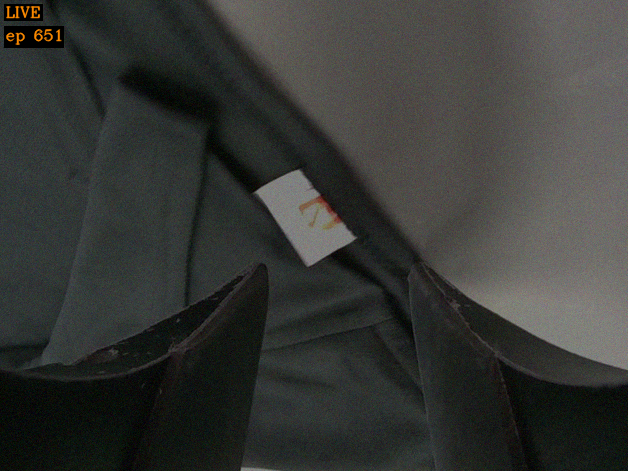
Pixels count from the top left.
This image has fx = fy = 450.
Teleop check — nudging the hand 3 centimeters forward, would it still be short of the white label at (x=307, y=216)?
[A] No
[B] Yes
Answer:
A
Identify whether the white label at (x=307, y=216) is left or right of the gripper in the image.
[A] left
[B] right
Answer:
A
